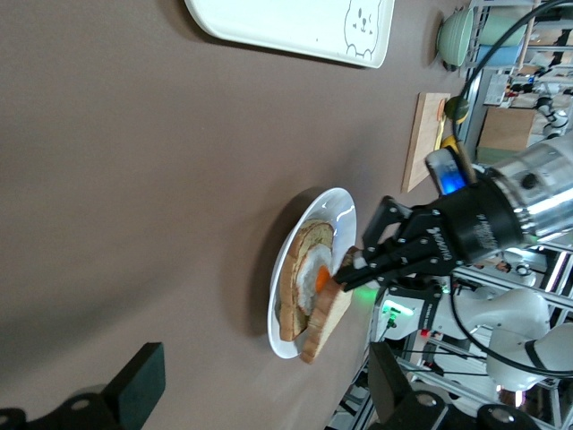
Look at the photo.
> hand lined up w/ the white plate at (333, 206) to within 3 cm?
No
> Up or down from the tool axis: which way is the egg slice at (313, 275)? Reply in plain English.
For pointing at the egg slice at (313, 275), the required vertical shift in the gripper frame is down.
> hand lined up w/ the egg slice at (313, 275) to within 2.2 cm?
No
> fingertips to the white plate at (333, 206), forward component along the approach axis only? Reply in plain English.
Counting only the direction the gripper points, the white plate at (333, 206) is ahead of the jaw tips by 29.2 cm.
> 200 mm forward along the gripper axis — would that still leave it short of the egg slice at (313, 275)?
Yes
